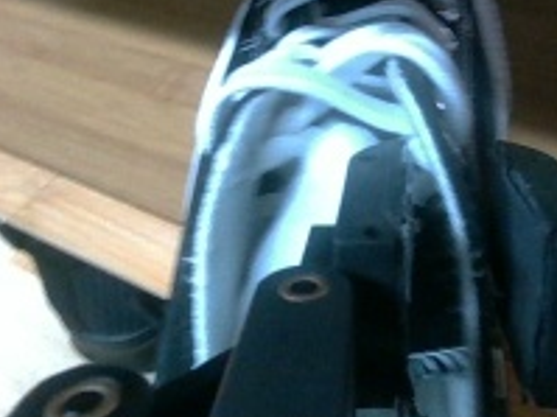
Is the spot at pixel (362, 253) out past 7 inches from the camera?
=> No
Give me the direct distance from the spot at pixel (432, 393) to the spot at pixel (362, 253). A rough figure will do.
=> 1 inch
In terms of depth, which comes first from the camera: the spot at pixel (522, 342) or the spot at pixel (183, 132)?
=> The spot at pixel (522, 342)
